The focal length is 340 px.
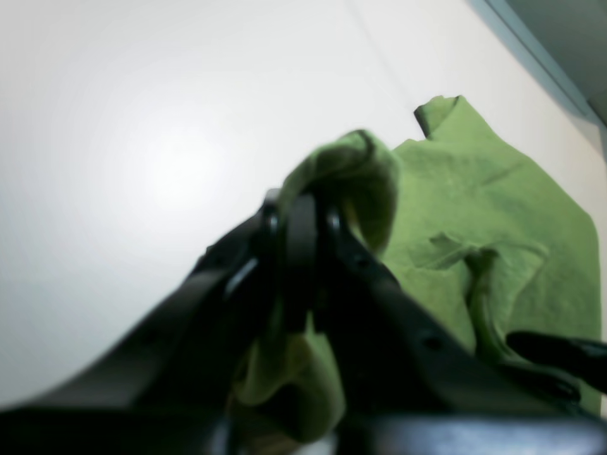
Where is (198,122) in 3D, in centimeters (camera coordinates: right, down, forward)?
(-6.4, -6.4, 20.7)

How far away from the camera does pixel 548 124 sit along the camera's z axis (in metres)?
0.531

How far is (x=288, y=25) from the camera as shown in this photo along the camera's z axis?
0.887 ft

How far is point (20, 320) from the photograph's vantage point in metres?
0.138

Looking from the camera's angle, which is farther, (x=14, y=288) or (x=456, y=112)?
(x=456, y=112)

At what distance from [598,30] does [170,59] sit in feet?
2.355

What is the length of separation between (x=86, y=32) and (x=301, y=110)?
0.140 metres

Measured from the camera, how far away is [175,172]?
192 millimetres

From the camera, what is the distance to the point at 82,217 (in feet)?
0.526

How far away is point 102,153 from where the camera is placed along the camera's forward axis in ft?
0.567

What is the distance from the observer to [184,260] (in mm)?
181

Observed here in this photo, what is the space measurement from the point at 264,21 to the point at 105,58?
0.406ft

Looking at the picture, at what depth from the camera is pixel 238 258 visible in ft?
0.289

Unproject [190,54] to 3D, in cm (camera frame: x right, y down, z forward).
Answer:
(-7.2, -10.9, 21.4)

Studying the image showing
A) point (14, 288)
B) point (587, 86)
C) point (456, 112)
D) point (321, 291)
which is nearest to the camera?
point (321, 291)

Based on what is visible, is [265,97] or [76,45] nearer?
[76,45]

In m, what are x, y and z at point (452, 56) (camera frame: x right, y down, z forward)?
(0.176, -0.203, 0.416)

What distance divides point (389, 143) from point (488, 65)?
0.914 feet

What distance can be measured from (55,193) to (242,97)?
0.415 feet

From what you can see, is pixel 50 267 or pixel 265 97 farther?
pixel 265 97

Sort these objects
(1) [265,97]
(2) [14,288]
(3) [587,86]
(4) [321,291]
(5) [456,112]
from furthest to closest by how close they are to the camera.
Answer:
1. (3) [587,86]
2. (5) [456,112]
3. (1) [265,97]
4. (2) [14,288]
5. (4) [321,291]

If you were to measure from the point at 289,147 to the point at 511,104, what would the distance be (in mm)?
388

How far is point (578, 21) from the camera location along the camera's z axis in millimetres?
580
